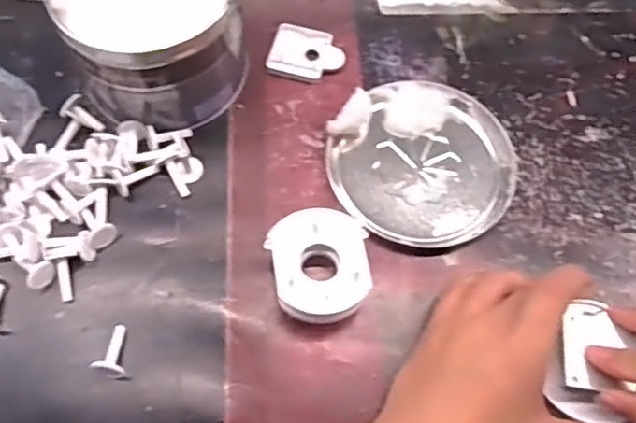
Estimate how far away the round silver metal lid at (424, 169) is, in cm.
43.8
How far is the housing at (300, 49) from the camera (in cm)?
47.9
